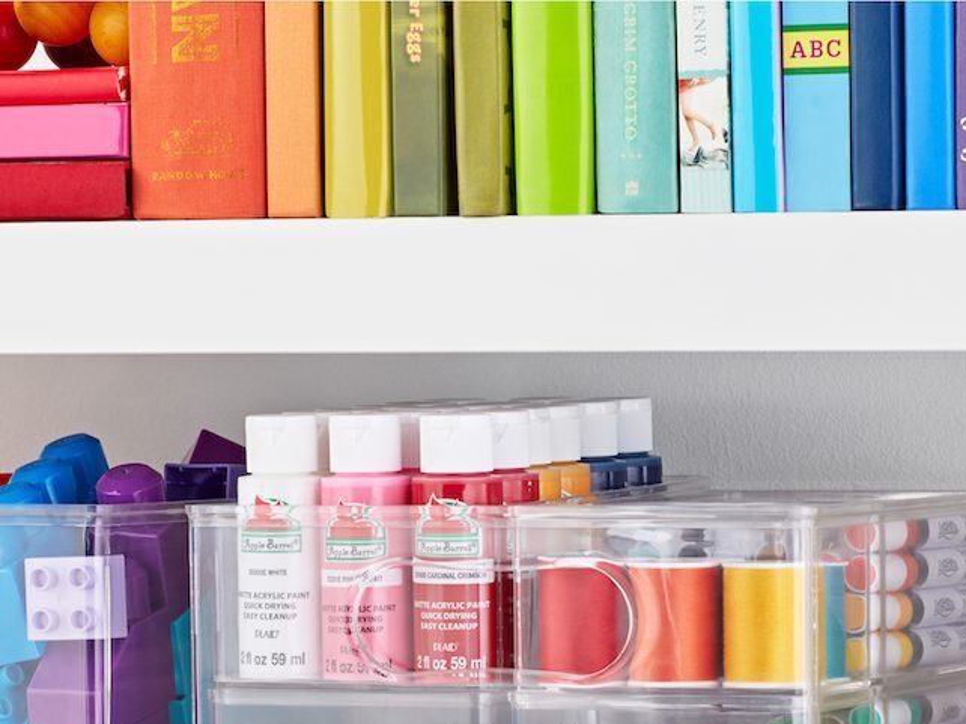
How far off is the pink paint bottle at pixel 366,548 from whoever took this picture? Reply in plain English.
The pink paint bottle at pixel 366,548 lies at roughly 119.6 cm from the camera.
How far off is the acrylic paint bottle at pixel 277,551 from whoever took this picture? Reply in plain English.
The acrylic paint bottle at pixel 277,551 lies at roughly 120.7 cm from the camera.
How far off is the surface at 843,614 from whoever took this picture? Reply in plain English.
The surface at 843,614 lies at roughly 119.4 cm from the camera.
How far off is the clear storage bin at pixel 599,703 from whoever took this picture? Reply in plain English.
The clear storage bin at pixel 599,703 lies at roughly 118.8 cm from the camera.
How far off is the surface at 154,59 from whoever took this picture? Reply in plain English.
The surface at 154,59 lies at roughly 121.4 cm from the camera.
